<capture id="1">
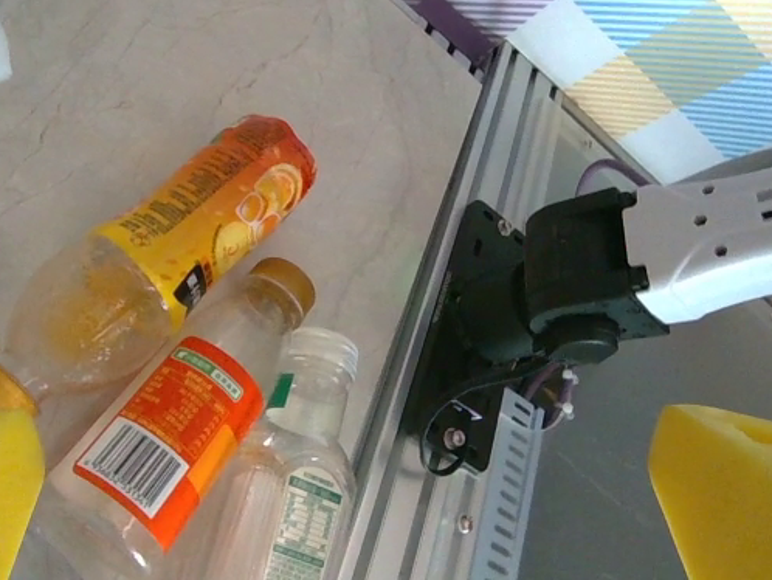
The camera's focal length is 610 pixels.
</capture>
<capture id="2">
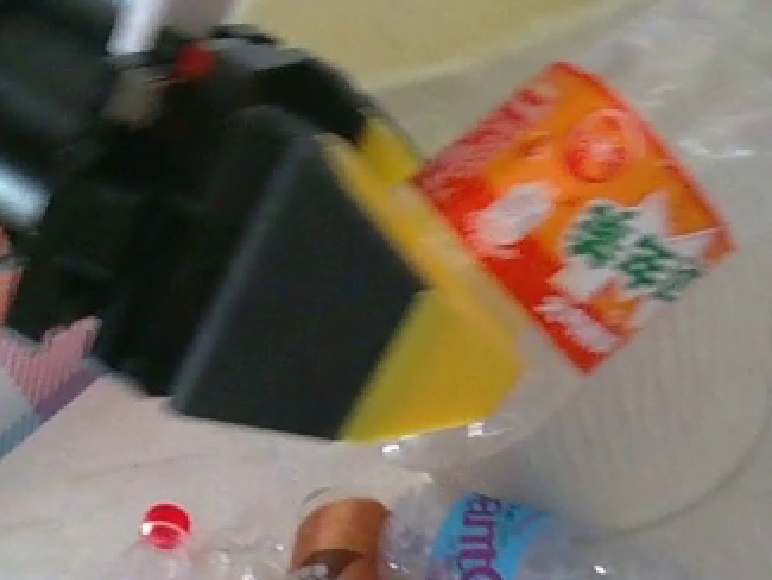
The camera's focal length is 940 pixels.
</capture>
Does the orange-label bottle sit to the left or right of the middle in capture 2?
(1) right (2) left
1
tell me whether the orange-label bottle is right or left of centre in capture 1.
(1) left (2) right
1
